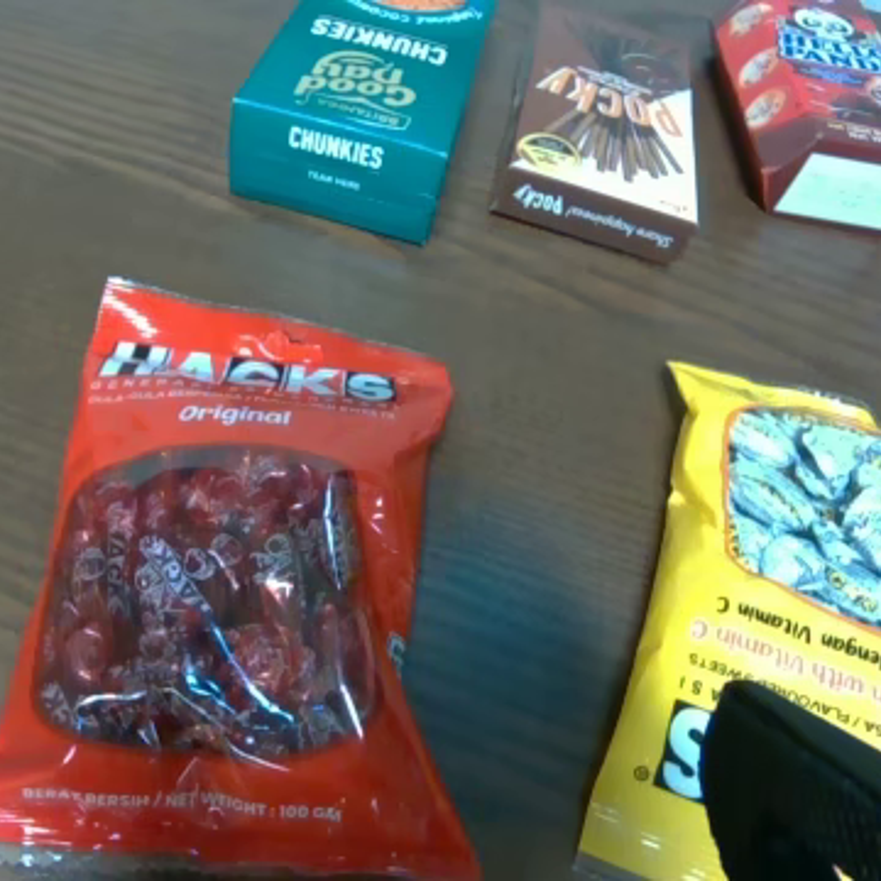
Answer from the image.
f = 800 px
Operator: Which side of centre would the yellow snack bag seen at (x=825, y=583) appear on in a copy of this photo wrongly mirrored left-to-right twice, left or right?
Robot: right
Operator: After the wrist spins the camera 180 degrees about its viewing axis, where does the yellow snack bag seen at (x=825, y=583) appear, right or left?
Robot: left
